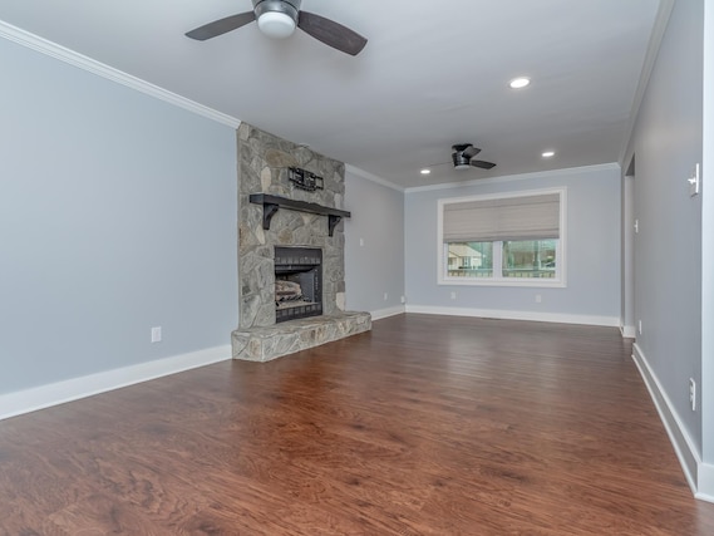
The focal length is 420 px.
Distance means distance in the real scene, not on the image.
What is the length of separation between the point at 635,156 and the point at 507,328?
2729mm

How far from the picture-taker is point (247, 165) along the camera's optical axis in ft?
13.9

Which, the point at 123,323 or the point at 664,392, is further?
the point at 123,323

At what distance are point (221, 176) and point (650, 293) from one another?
12.0 feet

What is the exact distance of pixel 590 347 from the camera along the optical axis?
4.39 metres

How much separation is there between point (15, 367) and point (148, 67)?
2182mm

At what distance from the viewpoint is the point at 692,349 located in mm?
1786

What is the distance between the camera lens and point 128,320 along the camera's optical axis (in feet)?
10.5

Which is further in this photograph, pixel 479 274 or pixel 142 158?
pixel 479 274

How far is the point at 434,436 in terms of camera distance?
221 cm

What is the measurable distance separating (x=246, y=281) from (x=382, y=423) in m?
2.34

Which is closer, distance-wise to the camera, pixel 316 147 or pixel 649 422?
pixel 649 422

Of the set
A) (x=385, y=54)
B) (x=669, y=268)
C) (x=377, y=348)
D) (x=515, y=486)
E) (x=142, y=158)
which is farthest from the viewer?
(x=377, y=348)

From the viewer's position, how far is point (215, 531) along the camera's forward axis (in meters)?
1.47

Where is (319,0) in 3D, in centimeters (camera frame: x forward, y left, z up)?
(221, 20, 142)

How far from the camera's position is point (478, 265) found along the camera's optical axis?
6957 millimetres

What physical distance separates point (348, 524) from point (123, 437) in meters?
1.45

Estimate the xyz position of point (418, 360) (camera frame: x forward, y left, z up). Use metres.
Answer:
(3.89, -0.58, -0.87)

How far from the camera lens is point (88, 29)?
2.52 metres

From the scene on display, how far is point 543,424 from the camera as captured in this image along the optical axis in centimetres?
235

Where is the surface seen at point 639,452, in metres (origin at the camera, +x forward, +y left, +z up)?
(1.99, -1.36, -0.89)

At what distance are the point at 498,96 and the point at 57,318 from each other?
12.0 feet

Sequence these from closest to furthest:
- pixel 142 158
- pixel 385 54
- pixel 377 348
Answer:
pixel 385 54 → pixel 142 158 → pixel 377 348
